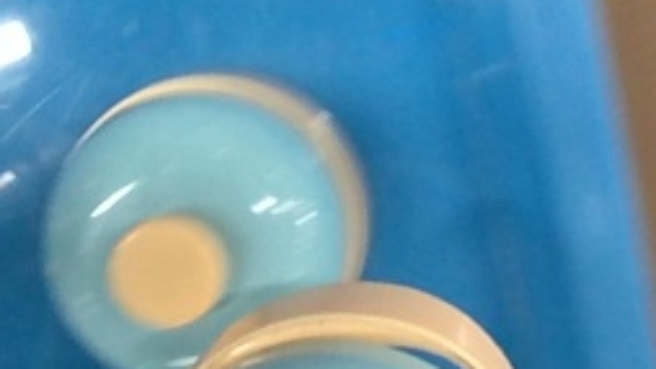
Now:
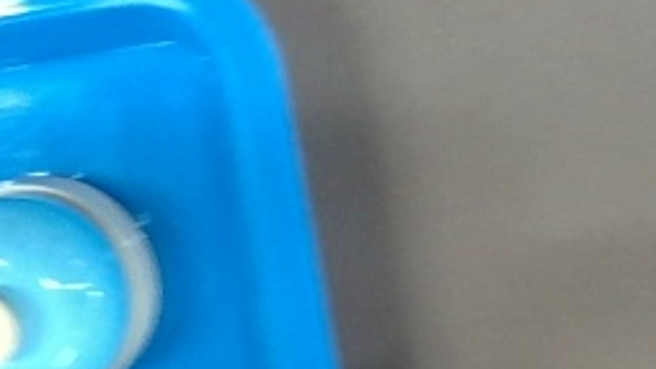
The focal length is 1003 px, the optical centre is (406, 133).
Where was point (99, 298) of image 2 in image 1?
[311, 221]
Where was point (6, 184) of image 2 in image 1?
[158, 85]
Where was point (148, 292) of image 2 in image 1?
[357, 216]
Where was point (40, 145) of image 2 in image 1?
[196, 33]
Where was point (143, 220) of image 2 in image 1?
[339, 123]
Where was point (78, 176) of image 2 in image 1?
[250, 71]
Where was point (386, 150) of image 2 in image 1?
out of view
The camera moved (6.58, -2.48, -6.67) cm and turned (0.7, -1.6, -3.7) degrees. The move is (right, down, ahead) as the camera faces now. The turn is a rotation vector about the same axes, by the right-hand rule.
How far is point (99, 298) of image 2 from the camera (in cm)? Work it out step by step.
In image 1: (311, 221)
Lens distortion: small
Without the rotation = (311, 221) rotated by (-0.7, 1.6, 3.7) degrees = (333, 228)
Parallax in x = 333 - 99 = 234 px
Pixels from centre = 333 - 406 = -73 px
Depth = (focal length * move right - pixels from centre * move ahead) / parallax = (1003 * 6.58 - (-73) * (-6.67)) / 234 = (6599.74 - 486.91) / 234 = 6112.83 / 234 = 26.1 cm
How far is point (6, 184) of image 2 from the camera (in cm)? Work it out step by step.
In image 1: (158, 85)
Lens distortion: small
Without the rotation = (158, 85) rotated by (-0.7, 1.6, 3.7) degrees = (191, 83)
Parallax in x = 191 - 6 = 185 px
Pixels from centre = 191 - 406 = -215 px
Depth = (focal length * move right - pixels from centre * move ahead) / parallax = (1003 * 6.58 - (-215) * (-6.67)) / 185 = (6599.74 - 1434.05) / 185 = 5165.69 / 185 = 27.9 cm
